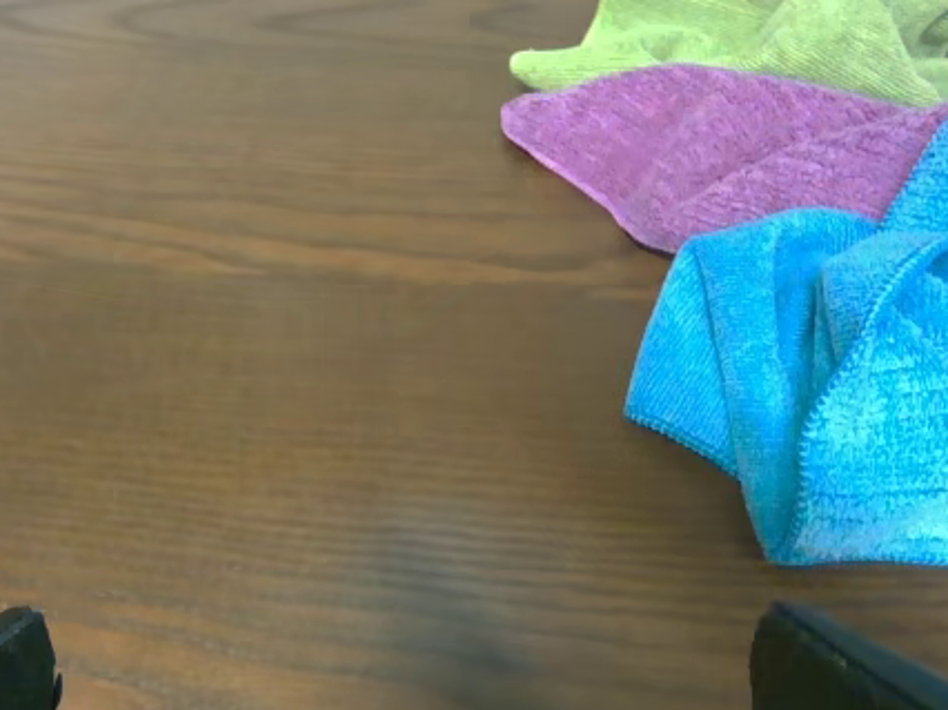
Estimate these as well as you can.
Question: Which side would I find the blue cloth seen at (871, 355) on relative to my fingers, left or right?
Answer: Right

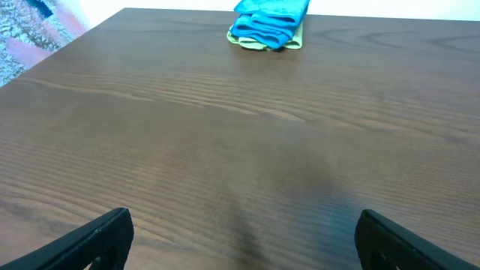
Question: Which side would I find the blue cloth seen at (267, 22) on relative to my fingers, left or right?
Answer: Right

